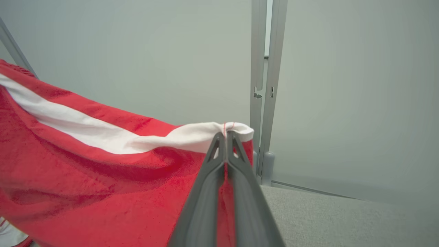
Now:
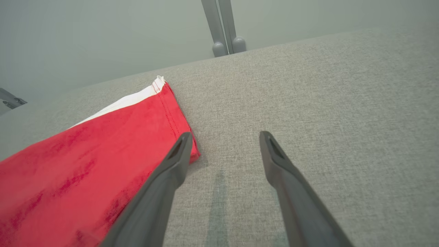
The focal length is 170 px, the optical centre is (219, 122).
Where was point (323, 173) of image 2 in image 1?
out of view
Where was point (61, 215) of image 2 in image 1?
out of view
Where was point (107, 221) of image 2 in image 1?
out of view
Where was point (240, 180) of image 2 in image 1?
out of view
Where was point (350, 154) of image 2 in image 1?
out of view
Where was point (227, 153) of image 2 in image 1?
out of view
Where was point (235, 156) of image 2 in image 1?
out of view
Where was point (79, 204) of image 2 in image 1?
out of view
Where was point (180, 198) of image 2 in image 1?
out of view
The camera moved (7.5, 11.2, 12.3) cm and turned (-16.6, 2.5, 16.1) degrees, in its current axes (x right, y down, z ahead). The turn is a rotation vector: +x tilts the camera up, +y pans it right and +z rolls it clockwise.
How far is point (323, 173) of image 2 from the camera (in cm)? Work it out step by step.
In image 1: out of view, so can't triangulate
Depth ≈ 13.6 cm
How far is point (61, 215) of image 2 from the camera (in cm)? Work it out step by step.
In image 1: out of view, so can't triangulate
Depth ≈ 14.5 cm
